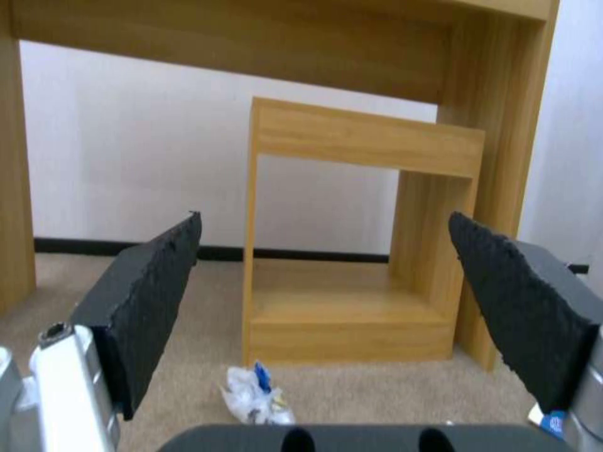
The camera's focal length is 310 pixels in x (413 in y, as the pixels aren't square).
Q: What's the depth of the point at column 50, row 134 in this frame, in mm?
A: Around 1161 mm.
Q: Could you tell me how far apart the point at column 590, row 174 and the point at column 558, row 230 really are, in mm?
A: Around 256 mm.
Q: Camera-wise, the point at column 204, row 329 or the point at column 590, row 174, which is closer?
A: The point at column 204, row 329.
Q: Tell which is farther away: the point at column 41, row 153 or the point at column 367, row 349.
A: The point at column 41, row 153.
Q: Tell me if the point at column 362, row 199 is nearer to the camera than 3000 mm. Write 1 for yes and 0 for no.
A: 1
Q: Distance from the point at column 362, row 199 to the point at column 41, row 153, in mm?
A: Around 1298 mm.
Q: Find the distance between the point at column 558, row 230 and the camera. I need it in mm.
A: Around 1582 mm.
